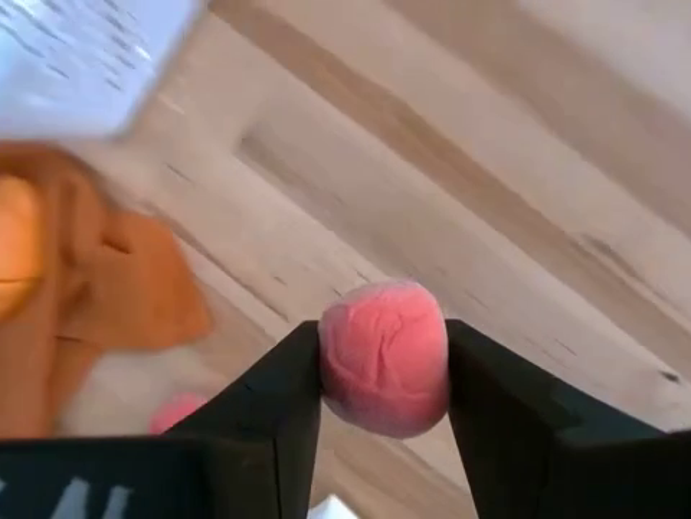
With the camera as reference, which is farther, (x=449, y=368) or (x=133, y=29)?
(x=133, y=29)

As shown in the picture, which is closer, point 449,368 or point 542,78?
point 449,368

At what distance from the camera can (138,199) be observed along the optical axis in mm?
220

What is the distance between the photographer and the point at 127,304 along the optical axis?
0.21 m

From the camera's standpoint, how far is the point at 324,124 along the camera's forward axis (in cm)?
20.4

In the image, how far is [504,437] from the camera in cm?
7.3

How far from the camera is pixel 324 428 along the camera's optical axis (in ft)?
0.74

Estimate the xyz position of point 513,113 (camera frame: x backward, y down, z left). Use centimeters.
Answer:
(-19.2, -6.0, -6.9)

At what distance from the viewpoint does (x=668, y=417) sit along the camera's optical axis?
0.20 m

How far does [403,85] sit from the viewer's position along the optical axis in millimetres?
197

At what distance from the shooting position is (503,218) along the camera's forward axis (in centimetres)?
19.9

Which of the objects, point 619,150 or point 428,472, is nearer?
point 619,150

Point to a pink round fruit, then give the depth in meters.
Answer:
(383, 358), 0.087 meters

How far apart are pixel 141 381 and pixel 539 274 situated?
197mm

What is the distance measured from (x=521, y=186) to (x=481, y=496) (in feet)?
0.47

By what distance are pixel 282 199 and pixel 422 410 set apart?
0.14m

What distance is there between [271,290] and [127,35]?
0.12m

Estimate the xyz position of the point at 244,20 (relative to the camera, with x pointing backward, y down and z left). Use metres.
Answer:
(-0.202, -0.103, 0.044)
